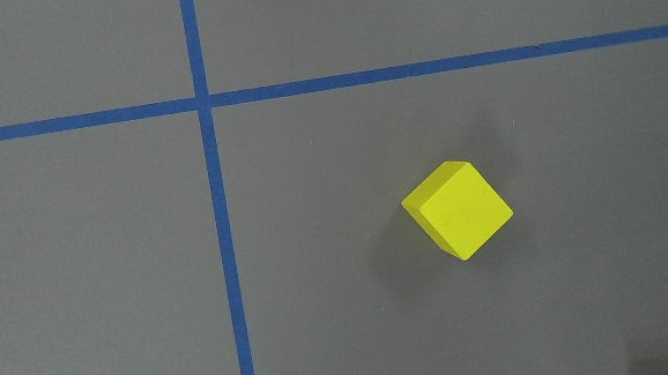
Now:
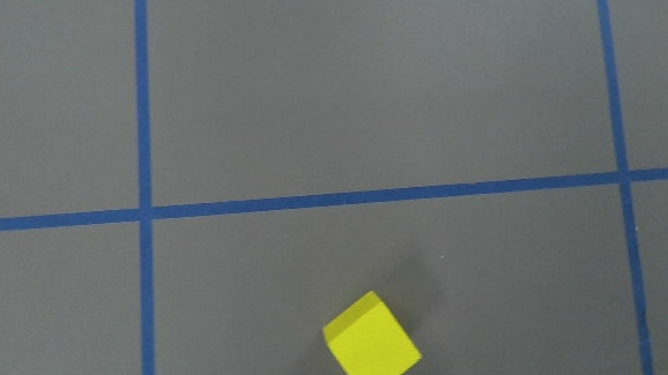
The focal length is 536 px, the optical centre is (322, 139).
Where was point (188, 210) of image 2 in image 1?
[249, 95]
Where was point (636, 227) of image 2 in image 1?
out of view
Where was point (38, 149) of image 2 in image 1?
[79, 42]
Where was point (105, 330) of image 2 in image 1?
[177, 226]
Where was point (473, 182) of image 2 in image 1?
[538, 44]
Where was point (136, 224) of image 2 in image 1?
[195, 113]
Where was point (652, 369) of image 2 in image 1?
out of view
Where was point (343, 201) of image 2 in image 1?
[408, 73]
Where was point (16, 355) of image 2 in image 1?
[86, 260]
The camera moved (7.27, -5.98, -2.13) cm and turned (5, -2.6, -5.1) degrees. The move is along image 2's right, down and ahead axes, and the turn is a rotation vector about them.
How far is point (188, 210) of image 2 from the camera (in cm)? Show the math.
In image 1: (249, 95)
Lens distortion: small
Without the rotation = (249, 95) rotated by (-5, 2.6, 5.1) degrees = (276, 137)
Parallax in x = 276 - 188 = 88 px
Pixels from centre = 276 - 322 = -46 px
Depth = (focal length · move right - pixels from centre · move ahead) / parallax = (536 · 7.27 - (-46) · (-2.13)) / 88 = (3896.72 - 97.98) / 88 = 3798.74 / 88 = 43.2 cm
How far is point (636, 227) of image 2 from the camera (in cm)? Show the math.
In image 1: out of view, so can't triangulate
Estimated depth ≈ 45.6 cm
